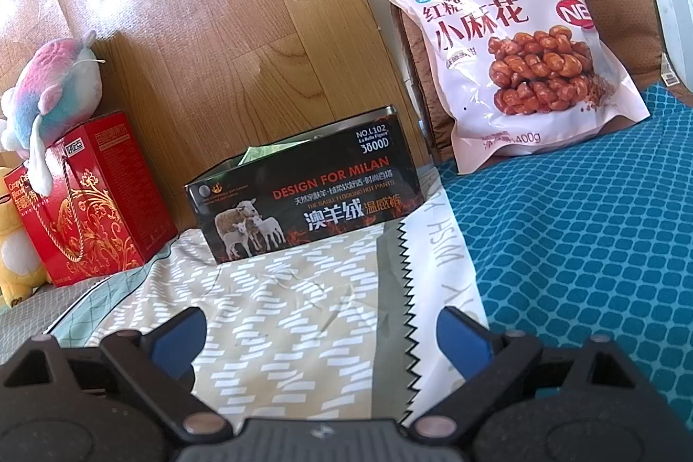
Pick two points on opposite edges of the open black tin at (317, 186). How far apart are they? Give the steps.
Actual size ≈ 19.9 cm
Endpoints: (198, 226), (411, 155)
Size in pixels = √((411 − 198)² + (226 − 155)²) = 225 px
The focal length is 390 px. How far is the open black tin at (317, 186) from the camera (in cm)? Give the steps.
Distance from the camera = focal length × actual size / size in pixels = 390 × 19.9 / 225 = 34.5 cm
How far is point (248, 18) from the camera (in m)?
0.415
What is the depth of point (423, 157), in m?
0.455
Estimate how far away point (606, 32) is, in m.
0.336
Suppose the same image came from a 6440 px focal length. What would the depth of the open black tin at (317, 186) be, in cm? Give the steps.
Distance from the camera = focal length × actual size / size in pixels = 6440 × 19.9 / 225 = 569.6 cm
